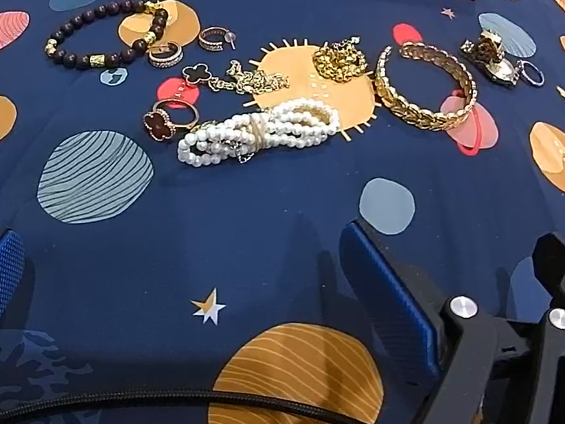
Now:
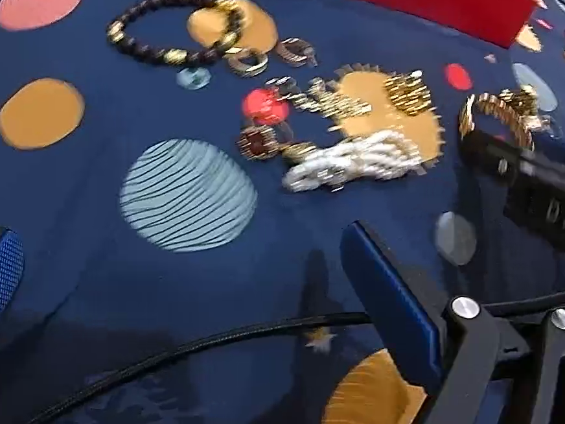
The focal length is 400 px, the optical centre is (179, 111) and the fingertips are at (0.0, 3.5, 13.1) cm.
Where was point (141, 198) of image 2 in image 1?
[52, 183]
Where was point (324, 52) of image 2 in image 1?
[246, 35]
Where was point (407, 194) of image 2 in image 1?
[325, 160]
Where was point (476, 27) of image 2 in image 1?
out of view
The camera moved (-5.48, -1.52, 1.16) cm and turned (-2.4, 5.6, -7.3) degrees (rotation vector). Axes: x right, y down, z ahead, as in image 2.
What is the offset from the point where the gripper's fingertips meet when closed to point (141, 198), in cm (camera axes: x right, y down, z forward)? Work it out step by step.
Same point in image 1: (52, 183)
Lens distortion: small
With the camera's turn undone = (52, 183) rotated by (2.4, -5.6, 7.3) degrees = (1, 149)
Shift in x = 1 - 141 = -140 px
Pixels from centre = 1 - 179 = -178 px
Depth = (focal length × move right - pixels from centre × move ahead) / shift = (400 × (-5.48) - (-178) × 1.16) / (-140) = (-2192 - (-206.48)) / (-140) = -1985.52 / (-140) = 14.2 cm
Right of the camera = (x - centre x) × depth / focal length = (141 - 179) × 14.2 / 400 = -1.3 cm
Down from the camera = (y - centre y) × depth / focal length = (198 - 111) × 14.2 / 400 = 3.1 cm
Offset = (right, down, depth) - fingertips = (-1.3, 3.1, 14.2) - (0.0, 3.5, 13.1) = (-1.3, -0.4, 1.1) cm
Would the fingertips close on that exact spot? maybe
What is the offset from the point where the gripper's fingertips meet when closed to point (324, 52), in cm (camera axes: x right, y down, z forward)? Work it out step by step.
Same point in image 1: (246, 35)
Lens distortion: small
With the camera's turn undone = (246, 35) rotated by (2.4, -5.6, 7.3) degrees = (217, 25)
Shift in x = 217 - 324 = -107 px
Pixels from centre = 217 - 179 = 38 px
Depth = (focal length × move right - pixels from centre × move ahead) / shift = (400 × (-5.48) - 38 × 1.16) / (-107) = (-2192 - 44.08) / (-107) = -2236.08 / (-107) = 20.9 cm
Right of the camera ≈ 8.0 cm
Down from the camera ≈ -3.2 cm
Offset = (right, down, depth) - fingertips = (8.0, -3.2, 20.9) - (0.0, 3.5, 13.1) = (8.0, -6.7, 7.8) cm
Would the fingertips close on that exact spot? no
